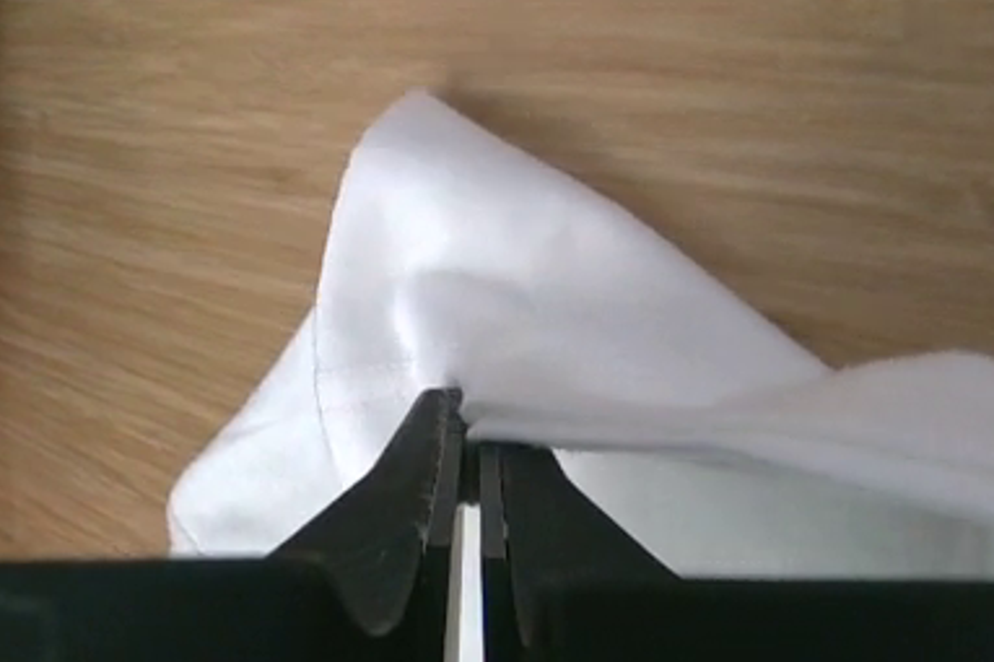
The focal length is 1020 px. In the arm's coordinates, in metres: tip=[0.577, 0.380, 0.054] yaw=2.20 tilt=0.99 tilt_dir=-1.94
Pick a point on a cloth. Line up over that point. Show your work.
Cloth: pixel (478, 273)
Where the gripper would land: (566, 391)
Error right in the image ≈ -0.017 m
Error up in the image ≈ 0.019 m
Image right, in the arm's axes = (cos(yaw), sin(yaw)) = (cos(2.20), sin(2.20)) = (-0.589, 0.808)
Image up, in the arm's axes = (-sin(yaw), cos(yaw)) = (-0.808, -0.589)
Move = error right × image right + error up × image up = -0.017 × (-0.589, 0.808) + 0.019 × (-0.808, -0.589) = (-0.005, -0.025) m
New position = tip + move = (0.577, 0.380) + (-0.005, -0.025) = (0.572, 0.355) m
Distance to move = √((-0.005)² + (-0.025)²) = 0.025 m
Lined up to begin with (within 0.02 m)? 0.025 ≥ 0.02, so no
